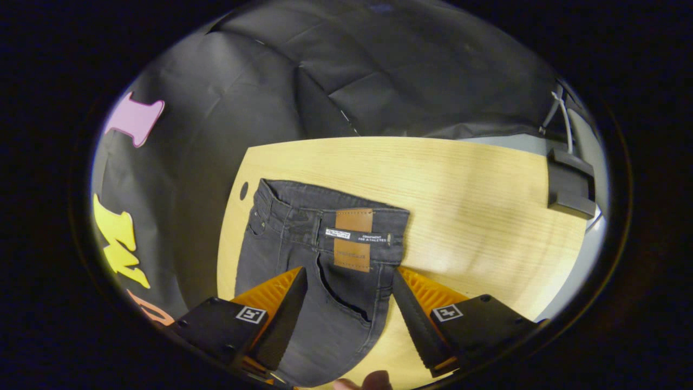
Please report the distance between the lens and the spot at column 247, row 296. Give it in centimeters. 8.1 cm
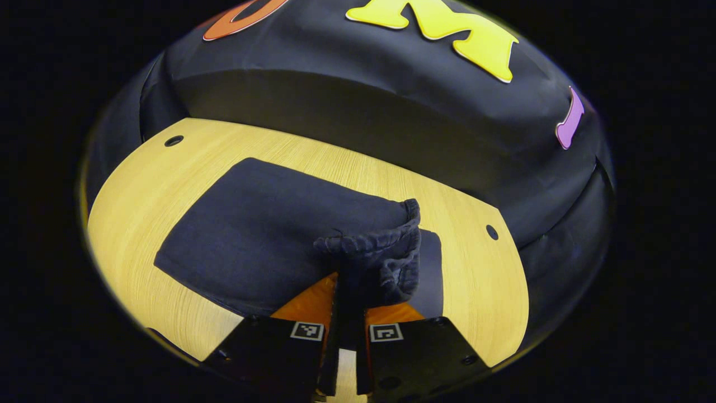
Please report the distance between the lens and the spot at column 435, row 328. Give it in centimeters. 6.5 cm
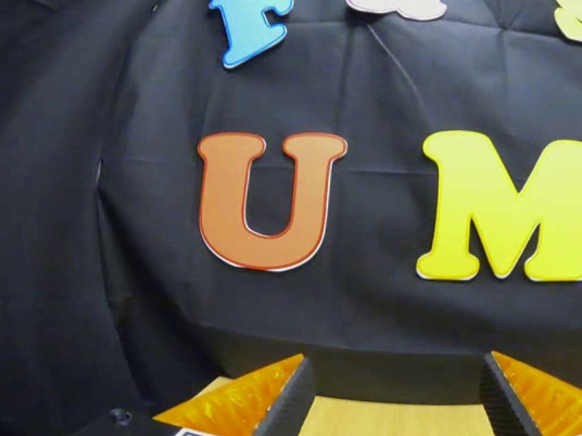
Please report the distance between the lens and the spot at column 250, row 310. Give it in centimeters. 65.2 cm
